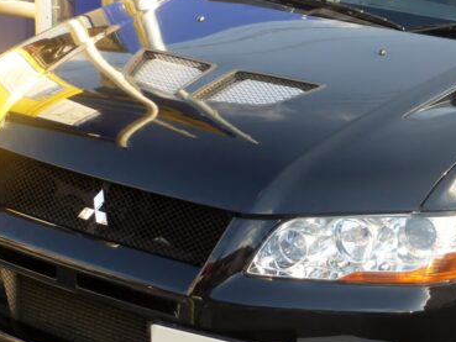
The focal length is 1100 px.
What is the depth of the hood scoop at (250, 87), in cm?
271.6
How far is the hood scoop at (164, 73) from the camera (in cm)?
285.6
